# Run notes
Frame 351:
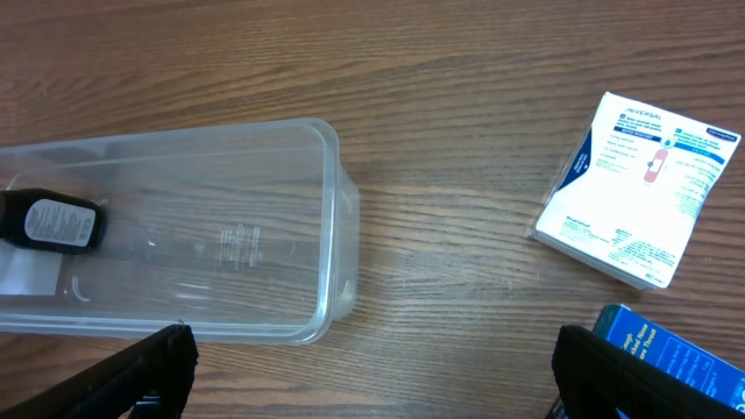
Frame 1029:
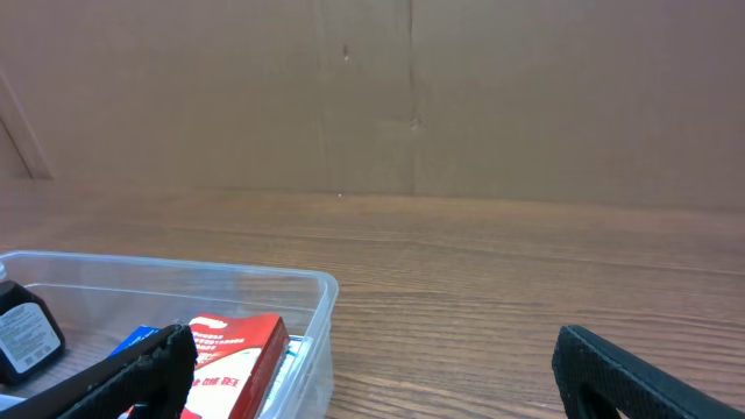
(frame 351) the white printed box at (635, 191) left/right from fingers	17 cm to the right.
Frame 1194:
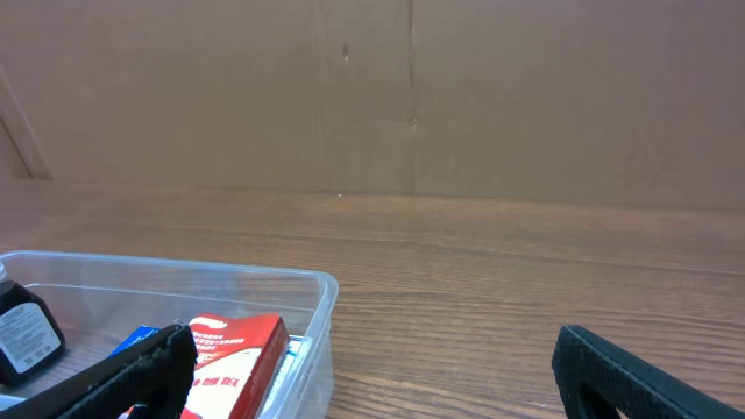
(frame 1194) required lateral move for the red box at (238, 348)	Left.
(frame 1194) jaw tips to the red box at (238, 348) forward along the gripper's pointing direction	12 cm.
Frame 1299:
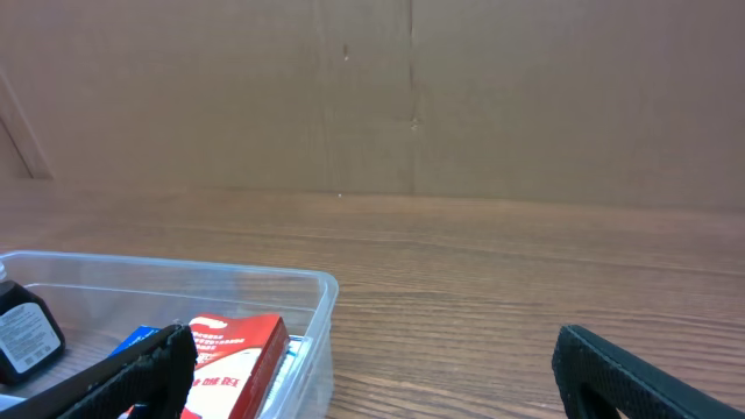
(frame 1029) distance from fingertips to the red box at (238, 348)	19 cm.
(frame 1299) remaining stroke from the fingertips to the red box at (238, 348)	12 cm.
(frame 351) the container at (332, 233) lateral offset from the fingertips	2 cm to the left.
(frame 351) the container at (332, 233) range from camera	22 cm.
